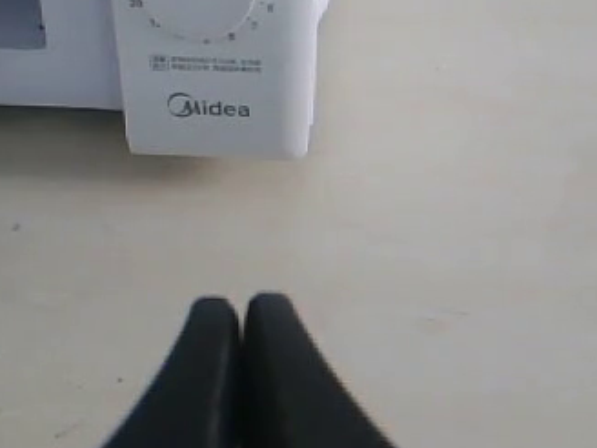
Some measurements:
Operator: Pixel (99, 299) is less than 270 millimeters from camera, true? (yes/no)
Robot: No
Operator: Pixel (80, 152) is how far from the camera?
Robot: 423 millimeters
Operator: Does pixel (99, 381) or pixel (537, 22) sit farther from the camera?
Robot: Pixel (537, 22)
